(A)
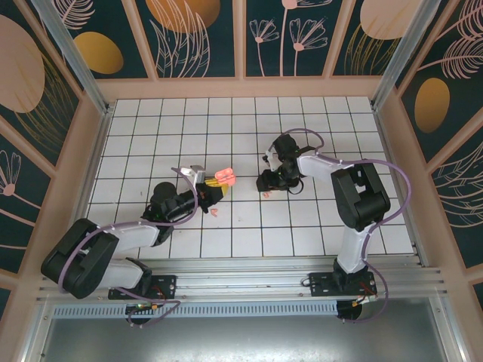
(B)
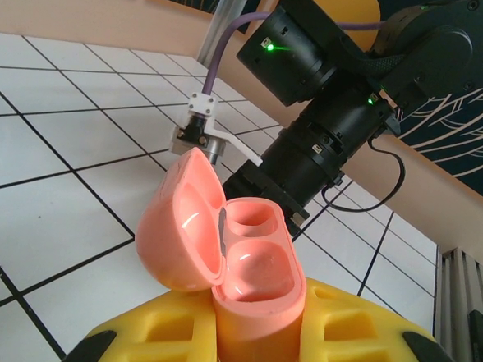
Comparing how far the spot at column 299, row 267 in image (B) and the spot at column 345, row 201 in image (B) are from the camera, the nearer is the spot at column 299, row 267 in image (B).
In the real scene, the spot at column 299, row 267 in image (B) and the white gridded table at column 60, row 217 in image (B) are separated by 10.3 inches, point to point.
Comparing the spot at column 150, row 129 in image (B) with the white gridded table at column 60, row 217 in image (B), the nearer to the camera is the white gridded table at column 60, row 217 in image (B).
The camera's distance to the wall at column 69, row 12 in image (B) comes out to 20.7 inches.
